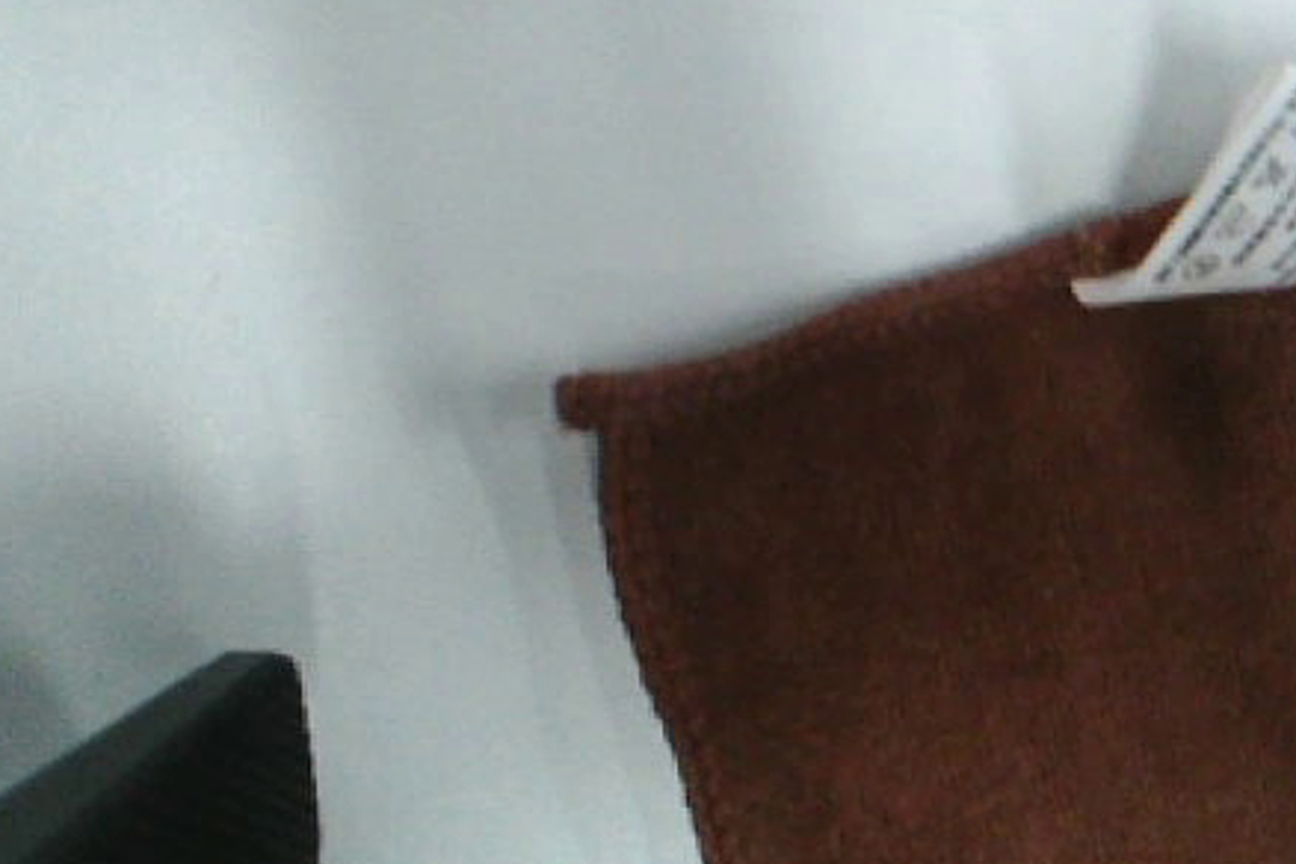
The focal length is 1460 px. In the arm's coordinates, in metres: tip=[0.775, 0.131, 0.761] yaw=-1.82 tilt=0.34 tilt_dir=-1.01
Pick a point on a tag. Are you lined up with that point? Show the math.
Tag: pixel (1276, 181)
Spot straight below the gripper: (788, 655)
Error right in the picture ≈ 0.042 m
Error up in the picture ≈ 0.048 m
Picture right, in the arm's axes = (cos(yaw), sin(yaw)) = (cos(-1.82), sin(-1.82)) = (-0.247, -0.969)
Picture up, in the arm's axes = (-sin(yaw), cos(yaw)) = (0.969, -0.247)
Move = error right · picture right + error up · picture up = 0.042 · (-0.247, -0.969) + 0.048 · (0.969, -0.247) = (0.036, -0.053) m
Target = tip + move = (0.775, 0.131) + (0.036, -0.053) = (0.811, 0.078) m
Length of the move = √(0.036² + (-0.053)²) = 0.064 m
Lined up (within 0.02 m)? 0.064 ≥ 0.02, so no
